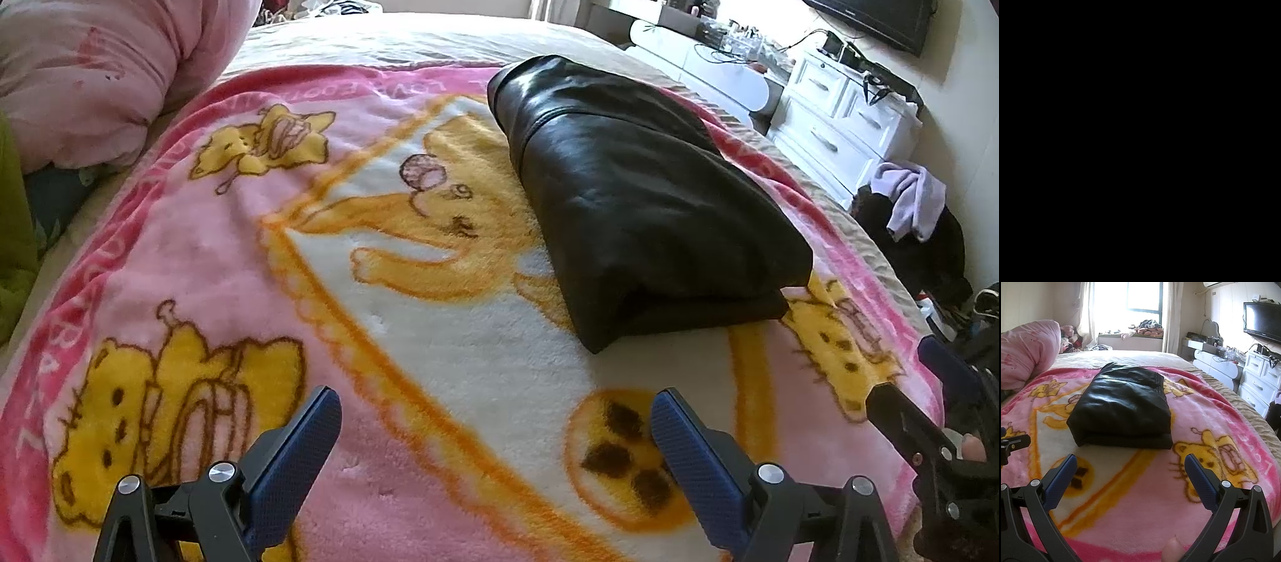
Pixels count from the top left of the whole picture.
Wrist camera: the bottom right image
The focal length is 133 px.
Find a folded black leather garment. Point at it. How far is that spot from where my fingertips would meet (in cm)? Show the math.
Where the fingertips would meet: at (1130, 455), depth ≈ 12.9 cm
Folded black leather garment: at (1123, 409), depth ≈ 24.5 cm
Ahead = object depth - fingertip depth = 24.5 - 12.9 = 11.6 cm
Right of the fingertips ≈ -1.3 cm
Down from the fingertips ≈ -5.5 cm
Total distance = sqrt(ahead^2 + right^2 + down^2) = sqrt(11.6^2 + (-1.3)^2 + (-5.5)^2) = 12.9 cm
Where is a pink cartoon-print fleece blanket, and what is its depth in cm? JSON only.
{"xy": [1150, 497], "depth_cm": 17.8}
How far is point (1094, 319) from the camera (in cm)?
203.8
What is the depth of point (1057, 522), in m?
0.128
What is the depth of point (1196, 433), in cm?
30.2
